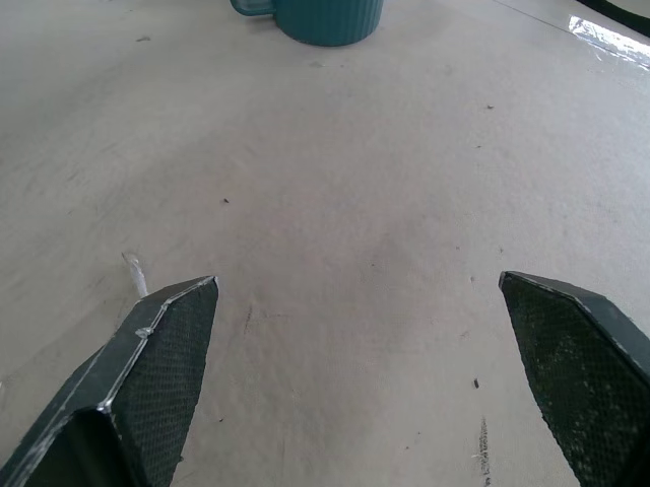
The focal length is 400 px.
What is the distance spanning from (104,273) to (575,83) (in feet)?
0.88

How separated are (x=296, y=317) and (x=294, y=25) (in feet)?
0.58

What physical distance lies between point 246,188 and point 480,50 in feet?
0.58

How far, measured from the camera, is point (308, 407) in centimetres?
13.0

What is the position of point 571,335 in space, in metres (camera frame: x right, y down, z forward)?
(0.047, 0.017, 0.074)

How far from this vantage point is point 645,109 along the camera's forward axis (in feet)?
0.73

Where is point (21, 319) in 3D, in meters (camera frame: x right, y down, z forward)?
(-0.105, 0.027, 0.140)

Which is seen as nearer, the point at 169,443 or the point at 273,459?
the point at 169,443

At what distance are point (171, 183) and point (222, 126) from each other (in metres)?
0.04

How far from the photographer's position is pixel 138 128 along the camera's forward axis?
19.5 centimetres

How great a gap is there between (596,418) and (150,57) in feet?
0.82

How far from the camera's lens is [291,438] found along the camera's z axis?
0.12m

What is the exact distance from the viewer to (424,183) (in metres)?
0.19

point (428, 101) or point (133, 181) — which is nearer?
point (133, 181)

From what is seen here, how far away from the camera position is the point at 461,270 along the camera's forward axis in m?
0.16

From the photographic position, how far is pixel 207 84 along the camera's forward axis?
0.21m

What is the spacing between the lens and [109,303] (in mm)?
144

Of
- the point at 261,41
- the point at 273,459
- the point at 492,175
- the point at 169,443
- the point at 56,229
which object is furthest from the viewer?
the point at 261,41

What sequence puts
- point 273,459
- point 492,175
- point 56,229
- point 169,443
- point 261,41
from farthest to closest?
point 261,41 > point 492,175 > point 56,229 > point 273,459 > point 169,443

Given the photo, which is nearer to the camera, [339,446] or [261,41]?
[339,446]

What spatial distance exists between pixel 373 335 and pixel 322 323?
0.02 meters

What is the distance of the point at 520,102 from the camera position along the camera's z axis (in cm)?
22.1

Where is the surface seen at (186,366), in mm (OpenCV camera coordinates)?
(-26, 25, 79)
